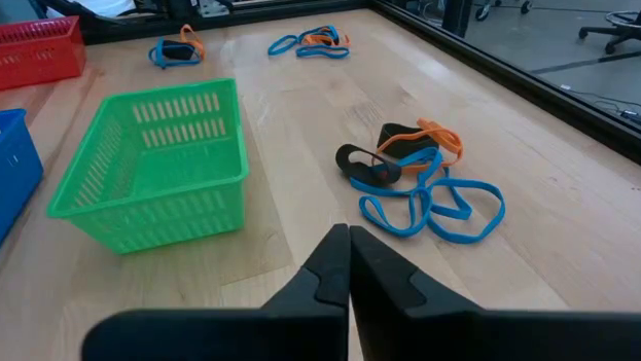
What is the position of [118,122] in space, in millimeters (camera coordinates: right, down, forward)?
(-176, -50, 290)

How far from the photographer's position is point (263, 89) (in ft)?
1.362

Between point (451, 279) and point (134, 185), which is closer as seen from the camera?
point (451, 279)

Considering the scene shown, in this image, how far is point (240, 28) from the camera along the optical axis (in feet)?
2.022

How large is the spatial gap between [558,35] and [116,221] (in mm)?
3677

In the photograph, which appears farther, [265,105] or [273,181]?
[265,105]

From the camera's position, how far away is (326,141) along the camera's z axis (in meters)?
0.323

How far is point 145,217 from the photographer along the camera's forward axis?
204 millimetres

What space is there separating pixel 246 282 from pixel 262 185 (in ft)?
0.298

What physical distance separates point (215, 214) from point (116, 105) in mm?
155

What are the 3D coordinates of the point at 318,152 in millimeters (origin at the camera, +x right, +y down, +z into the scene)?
(-2, -26, 310)

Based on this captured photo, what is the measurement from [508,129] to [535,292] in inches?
7.29

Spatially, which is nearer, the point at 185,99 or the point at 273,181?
the point at 273,181

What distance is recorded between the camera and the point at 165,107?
0.302 metres

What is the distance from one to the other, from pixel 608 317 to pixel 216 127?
0.320 meters

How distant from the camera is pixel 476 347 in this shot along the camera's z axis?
0.039m

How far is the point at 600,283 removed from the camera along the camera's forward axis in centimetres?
19.8

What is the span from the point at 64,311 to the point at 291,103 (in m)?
0.277

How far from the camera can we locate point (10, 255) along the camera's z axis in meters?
0.232

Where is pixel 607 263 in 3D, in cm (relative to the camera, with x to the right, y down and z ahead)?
(18.0, 5.2, 20.8)

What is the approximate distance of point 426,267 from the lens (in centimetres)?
21.1

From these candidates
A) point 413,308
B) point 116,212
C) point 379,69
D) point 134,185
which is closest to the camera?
point 413,308

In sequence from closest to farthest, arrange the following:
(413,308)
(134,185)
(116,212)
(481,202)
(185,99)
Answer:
(413,308), (116,212), (481,202), (134,185), (185,99)
